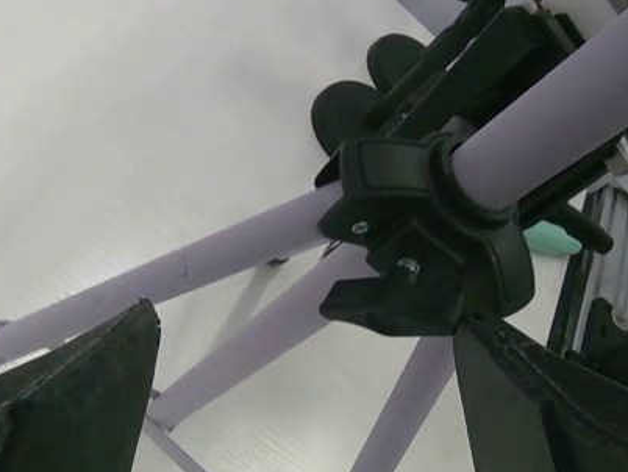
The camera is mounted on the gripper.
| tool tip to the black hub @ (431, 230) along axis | 1.5 cm |
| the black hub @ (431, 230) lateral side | right |
